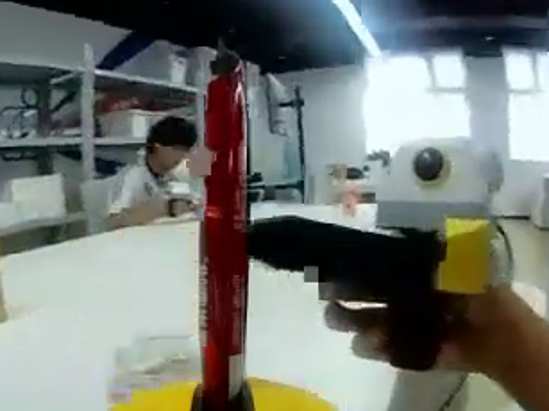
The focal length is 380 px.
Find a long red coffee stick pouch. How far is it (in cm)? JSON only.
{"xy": [224, 118], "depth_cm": 10.9}
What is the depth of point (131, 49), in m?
3.81
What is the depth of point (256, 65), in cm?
534.4
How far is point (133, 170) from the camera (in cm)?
178.8
